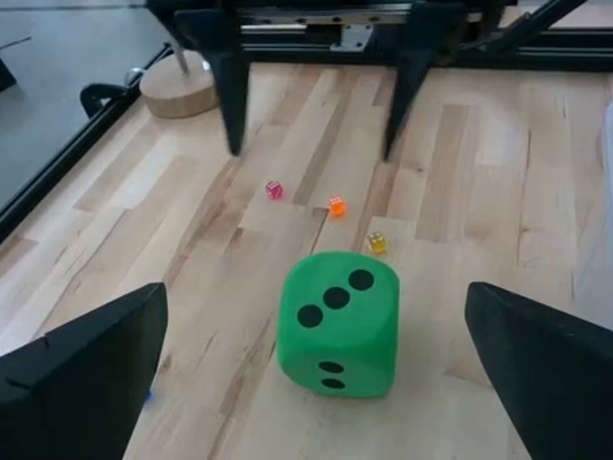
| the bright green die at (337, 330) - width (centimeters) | 7.5 |
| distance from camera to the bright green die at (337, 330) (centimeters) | 27.1 |
